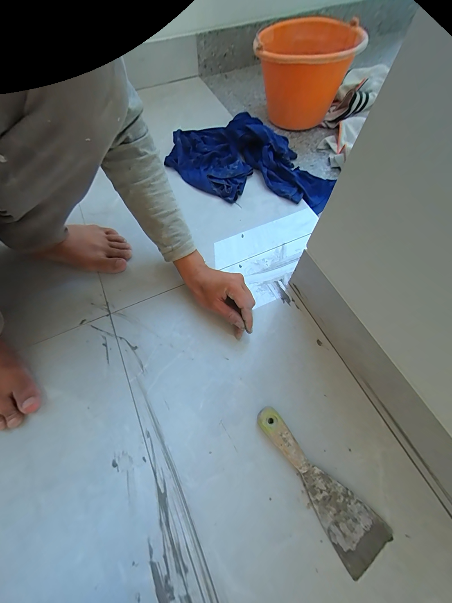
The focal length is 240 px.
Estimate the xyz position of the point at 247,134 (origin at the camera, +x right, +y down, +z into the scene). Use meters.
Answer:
(0.051, -0.402, 0.566)

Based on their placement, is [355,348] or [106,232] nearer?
[355,348]

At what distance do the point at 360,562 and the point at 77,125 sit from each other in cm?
53.7

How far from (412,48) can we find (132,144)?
11.92 inches

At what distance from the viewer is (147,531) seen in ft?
0.977

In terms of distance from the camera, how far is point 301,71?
0.574m

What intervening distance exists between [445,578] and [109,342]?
547 mm

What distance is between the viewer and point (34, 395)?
358 millimetres

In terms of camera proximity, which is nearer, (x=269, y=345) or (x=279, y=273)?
(x=269, y=345)

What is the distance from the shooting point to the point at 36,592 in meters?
0.275

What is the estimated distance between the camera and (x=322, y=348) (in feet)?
1.306

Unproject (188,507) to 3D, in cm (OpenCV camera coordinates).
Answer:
(-4.8, 26.9, 30.8)

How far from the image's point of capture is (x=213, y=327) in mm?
412

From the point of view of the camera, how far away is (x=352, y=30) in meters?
0.589

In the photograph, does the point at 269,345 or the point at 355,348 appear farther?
the point at 269,345

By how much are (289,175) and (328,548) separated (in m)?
0.657

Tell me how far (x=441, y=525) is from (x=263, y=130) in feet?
2.491

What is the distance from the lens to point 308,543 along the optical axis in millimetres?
293

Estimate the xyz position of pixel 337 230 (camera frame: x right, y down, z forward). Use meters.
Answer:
(0.126, -0.080, 0.266)

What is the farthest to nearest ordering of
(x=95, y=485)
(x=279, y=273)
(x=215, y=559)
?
(x=279, y=273) > (x=95, y=485) > (x=215, y=559)

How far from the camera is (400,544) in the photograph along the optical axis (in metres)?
0.292

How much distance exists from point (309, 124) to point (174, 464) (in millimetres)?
810

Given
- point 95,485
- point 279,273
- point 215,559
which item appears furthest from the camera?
point 279,273
